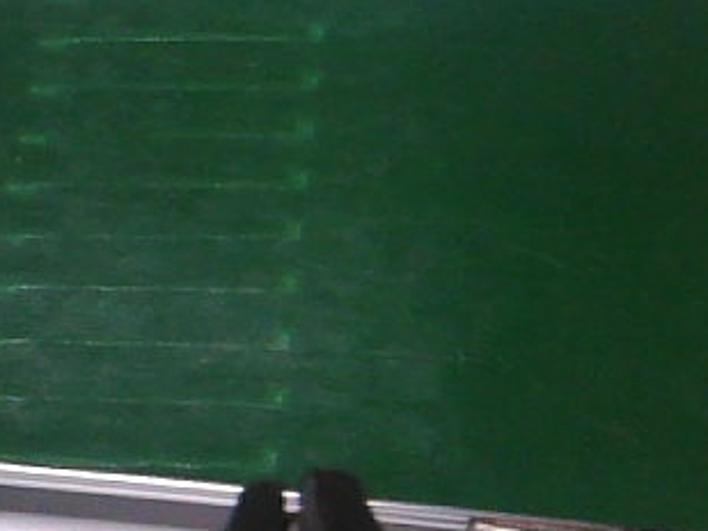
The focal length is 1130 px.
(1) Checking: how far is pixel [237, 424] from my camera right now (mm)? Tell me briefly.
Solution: Seen from the camera, pixel [237, 424] lies at a depth of 272 millimeters.
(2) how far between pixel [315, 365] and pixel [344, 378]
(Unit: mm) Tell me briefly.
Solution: The segment joining pixel [315, 365] and pixel [344, 378] has a length of 8 millimeters.
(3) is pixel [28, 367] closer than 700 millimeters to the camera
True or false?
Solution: true
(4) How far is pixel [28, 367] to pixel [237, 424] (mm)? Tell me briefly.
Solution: Measured in 3D, the distance from pixel [28, 367] to pixel [237, 424] is 55 millimeters.
